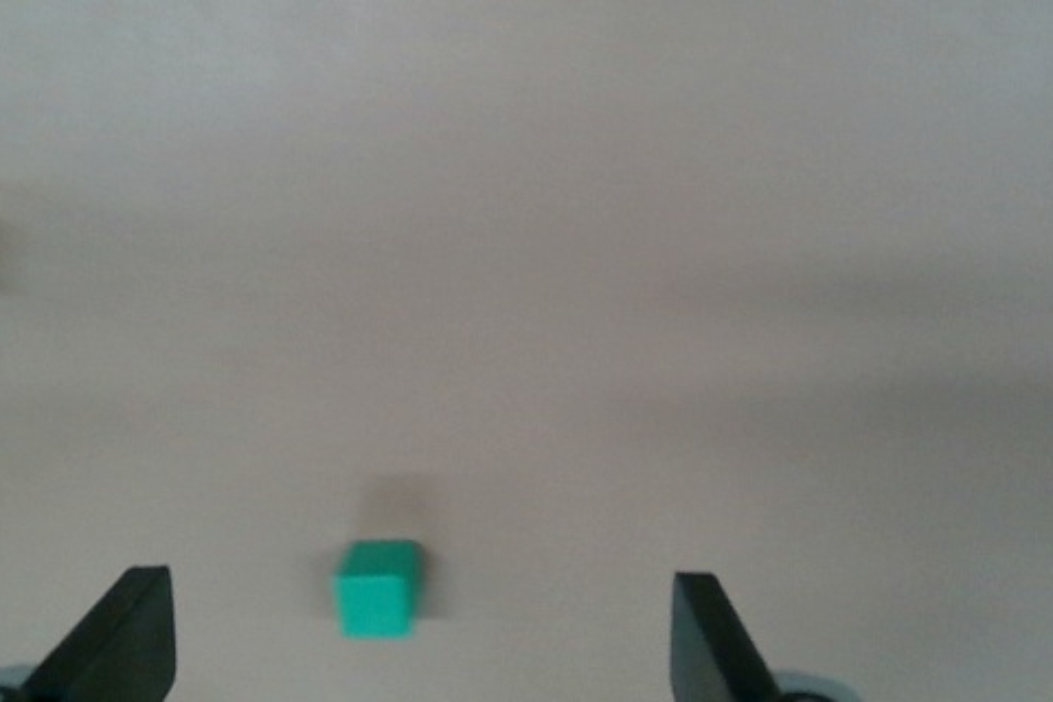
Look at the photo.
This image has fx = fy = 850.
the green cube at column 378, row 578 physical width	55 mm
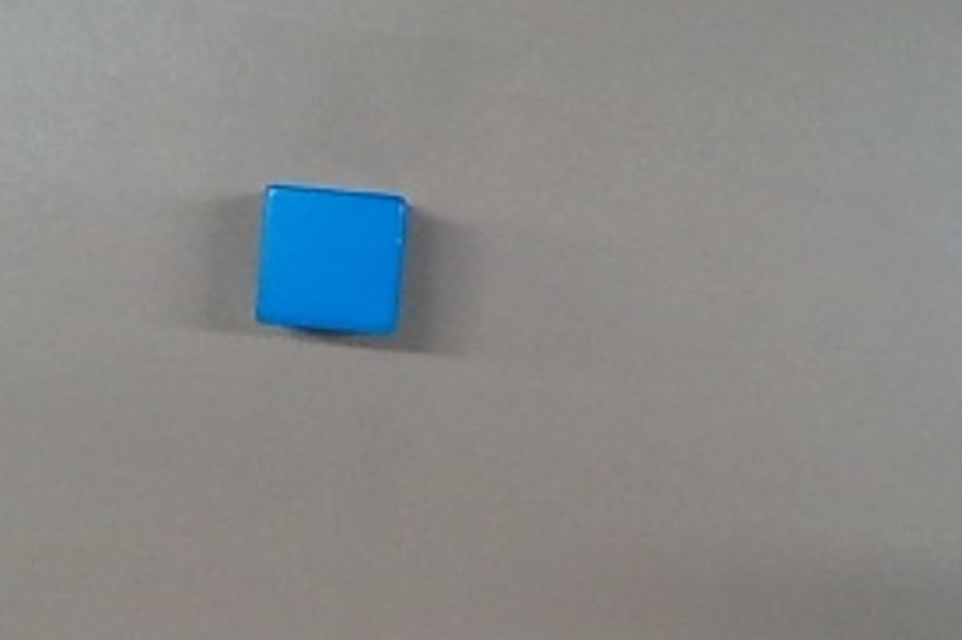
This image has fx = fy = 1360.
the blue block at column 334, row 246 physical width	48 mm
